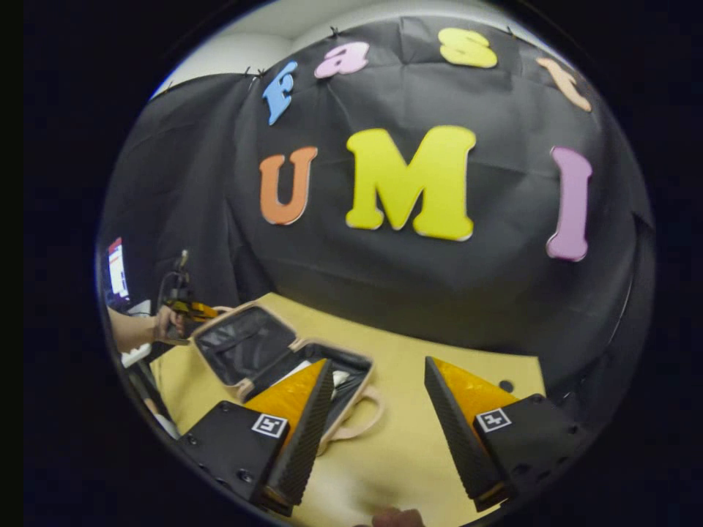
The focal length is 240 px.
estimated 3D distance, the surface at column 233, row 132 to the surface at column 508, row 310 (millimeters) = 1096
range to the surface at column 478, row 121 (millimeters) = 452
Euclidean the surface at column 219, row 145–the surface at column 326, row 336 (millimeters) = 847
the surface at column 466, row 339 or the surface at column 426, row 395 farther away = surface at column 466, row 339
